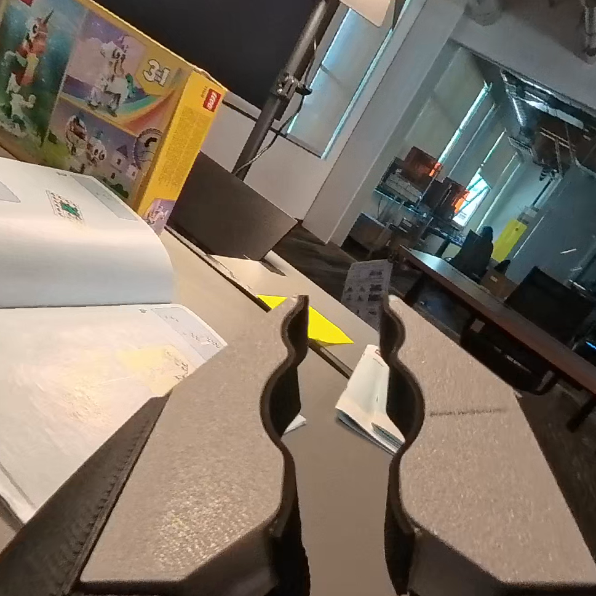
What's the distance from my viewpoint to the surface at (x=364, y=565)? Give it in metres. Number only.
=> 0.216
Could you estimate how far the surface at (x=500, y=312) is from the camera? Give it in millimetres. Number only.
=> 2172
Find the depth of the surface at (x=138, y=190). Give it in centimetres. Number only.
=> 41.6
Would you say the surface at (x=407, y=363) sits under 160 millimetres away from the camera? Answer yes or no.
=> Yes.
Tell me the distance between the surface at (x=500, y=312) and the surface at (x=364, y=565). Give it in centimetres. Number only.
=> 215.4
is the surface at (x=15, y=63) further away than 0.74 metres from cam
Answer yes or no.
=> No.
